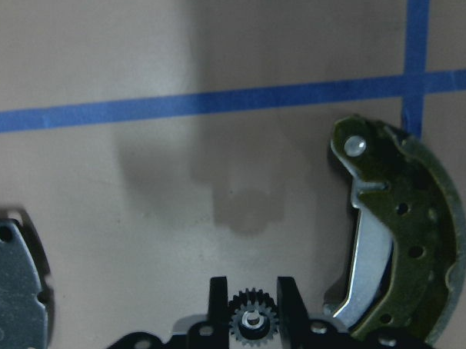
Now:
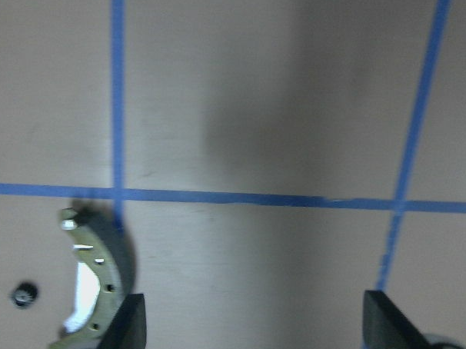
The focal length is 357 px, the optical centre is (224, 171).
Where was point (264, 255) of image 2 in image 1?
out of view
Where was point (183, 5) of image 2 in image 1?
out of view
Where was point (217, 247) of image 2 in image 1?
out of view
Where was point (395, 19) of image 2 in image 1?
out of view
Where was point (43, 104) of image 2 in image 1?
out of view
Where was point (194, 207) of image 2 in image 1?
out of view
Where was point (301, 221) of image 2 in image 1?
out of view
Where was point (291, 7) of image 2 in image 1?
out of view
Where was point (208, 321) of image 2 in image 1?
out of view
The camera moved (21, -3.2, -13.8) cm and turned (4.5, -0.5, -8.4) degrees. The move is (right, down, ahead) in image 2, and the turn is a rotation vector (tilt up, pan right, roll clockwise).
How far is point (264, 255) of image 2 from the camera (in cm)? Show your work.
In image 1: out of view, so can't triangulate
Depth ≈ 31.9 cm
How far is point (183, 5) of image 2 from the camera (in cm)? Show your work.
In image 1: out of view, so can't triangulate
Depth ≈ 26.5 cm
